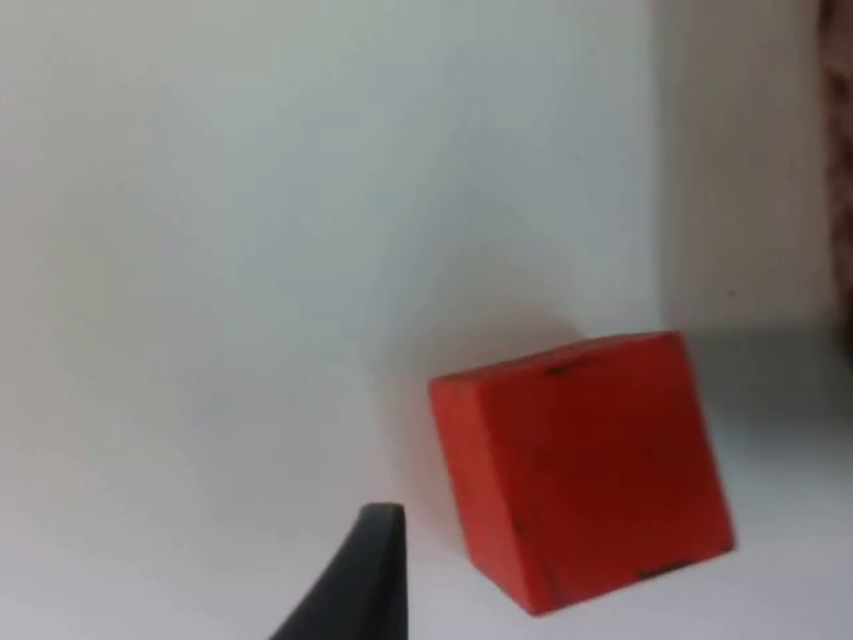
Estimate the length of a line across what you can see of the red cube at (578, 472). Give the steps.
True size ≈ 6.2 cm
Edges: (457, 504), (706, 439)
Apparent size = √((706 − 457)² + (504 − 439)²) = 257 px
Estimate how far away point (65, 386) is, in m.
0.194
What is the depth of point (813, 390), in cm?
23.7
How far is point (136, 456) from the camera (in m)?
0.196
